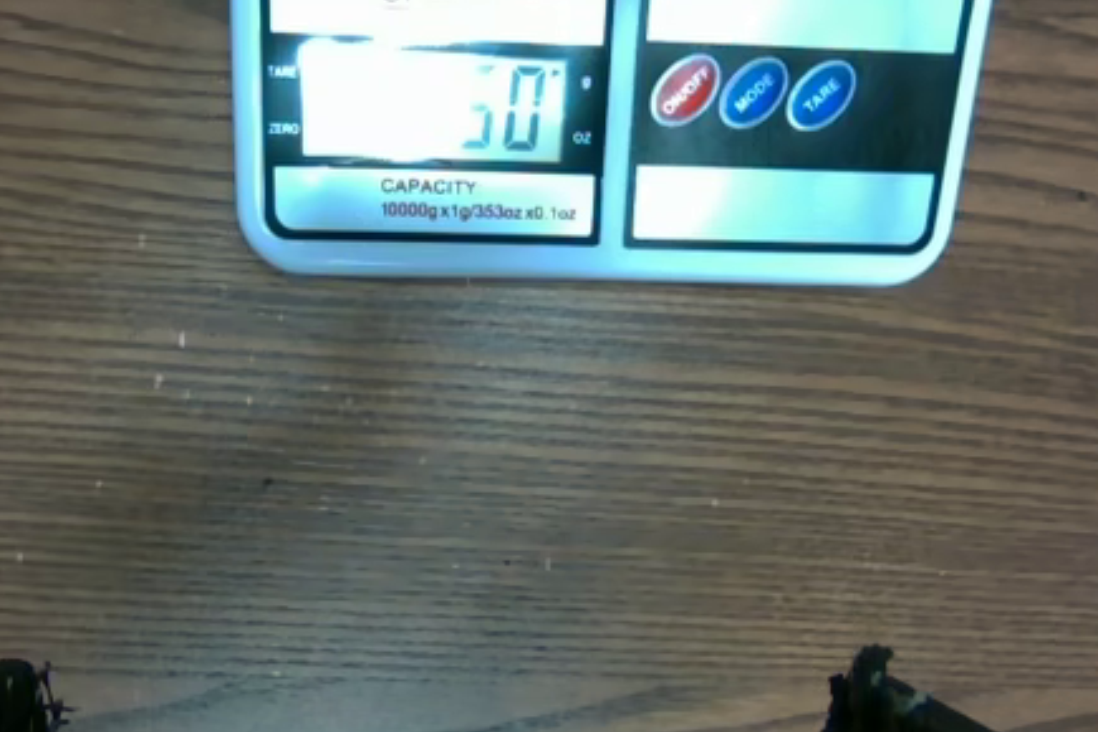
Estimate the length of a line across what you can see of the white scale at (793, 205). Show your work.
Actual size ≈ 15.1 cm
Edges: (236, 124), (968, 124)
Size in the image = 968 - 236 = 732 px
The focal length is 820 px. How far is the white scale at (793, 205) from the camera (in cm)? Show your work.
Distance = focal length × actual size / size in the image = 820 × 15.1 / 732 = 16.9 cm
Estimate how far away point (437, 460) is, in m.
0.190
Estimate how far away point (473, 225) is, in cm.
16.8
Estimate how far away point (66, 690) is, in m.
0.190
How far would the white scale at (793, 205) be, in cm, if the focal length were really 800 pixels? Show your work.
Distance = focal length × actual size / size in the image = 800 × 15.1 / 732 = 16.5 cm
